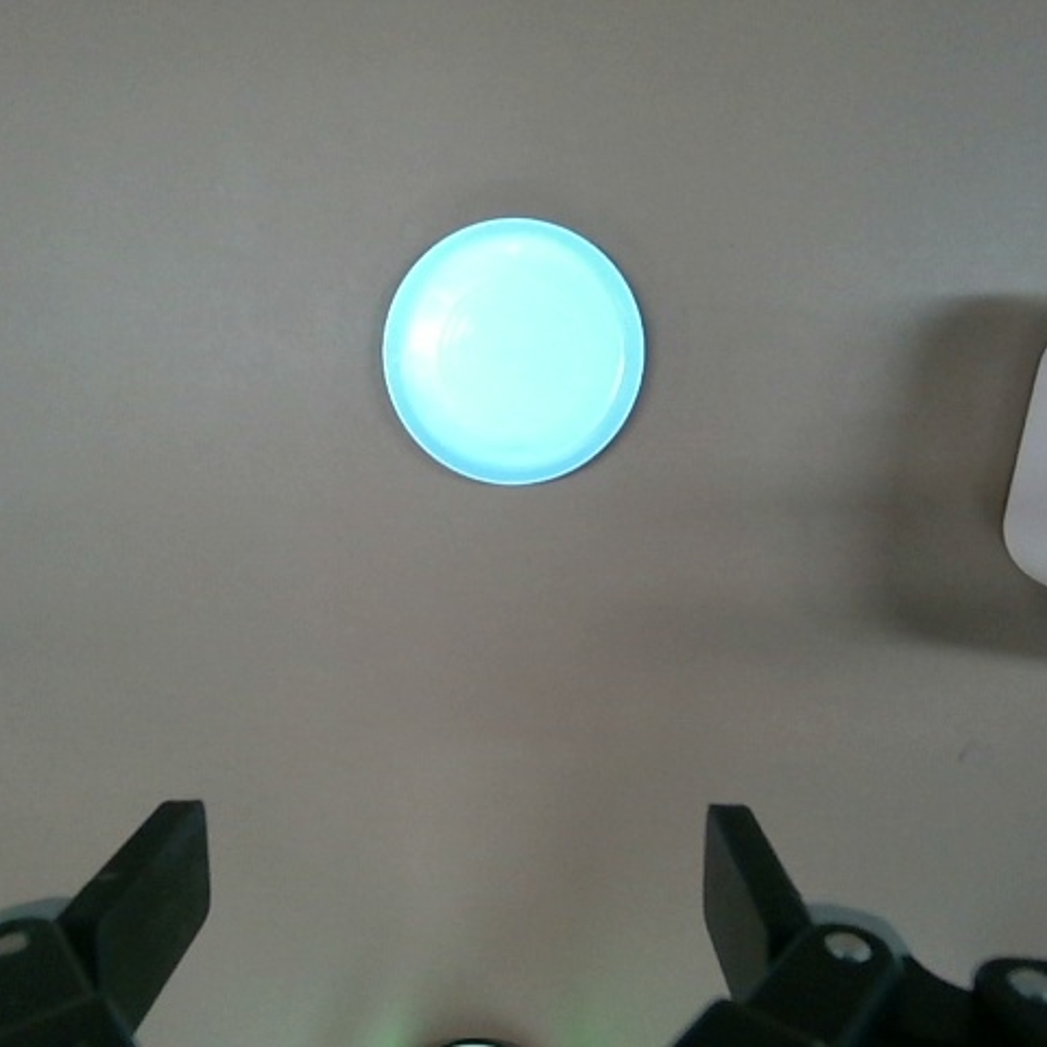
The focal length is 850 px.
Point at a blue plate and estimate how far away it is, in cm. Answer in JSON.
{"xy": [513, 326], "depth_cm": 60.7}
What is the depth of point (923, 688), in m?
0.64
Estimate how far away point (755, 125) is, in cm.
58.1
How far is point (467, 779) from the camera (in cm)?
67.4
